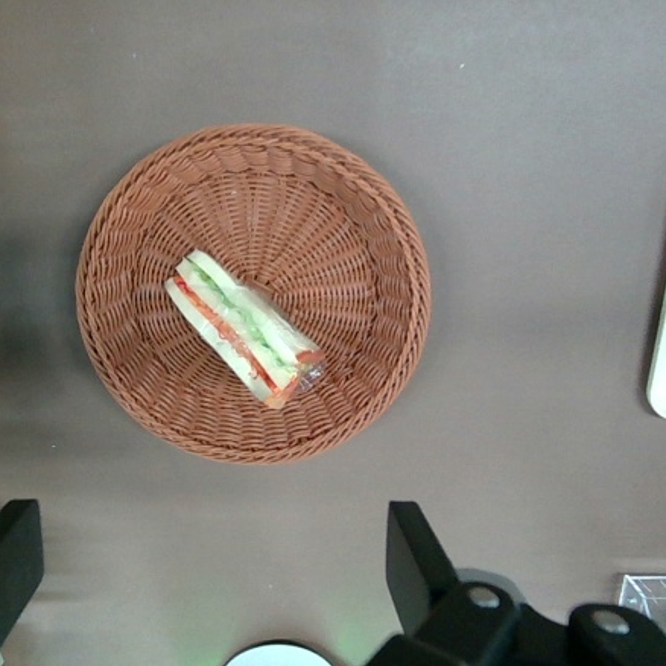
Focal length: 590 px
<question>Could you tell me the width of the reddish-brown wicker basket, in cm? Return JSON.</question>
<answer>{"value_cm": 29.1}</answer>
<question>Depth of the reddish-brown wicker basket from the viewer, in cm? Return JSON.</question>
<answer>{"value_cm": 48.6}</answer>
<question>Verify: width of the sandwich > 10 centimetres? Return JSON.</question>
<answer>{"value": false}</answer>
